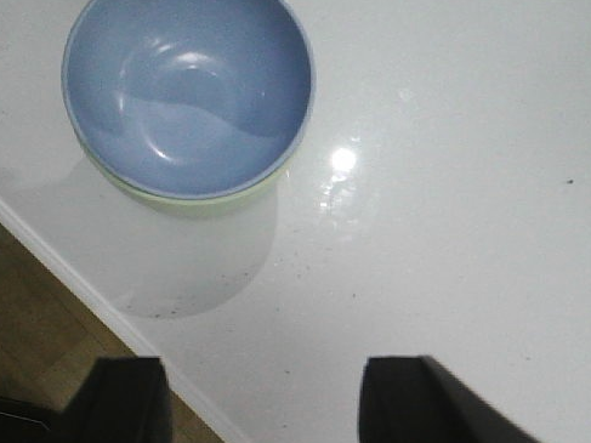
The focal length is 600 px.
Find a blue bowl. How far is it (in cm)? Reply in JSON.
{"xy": [188, 79], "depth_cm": 37.6}
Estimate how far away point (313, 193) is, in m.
0.381
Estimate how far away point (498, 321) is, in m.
0.353
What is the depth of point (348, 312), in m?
0.351
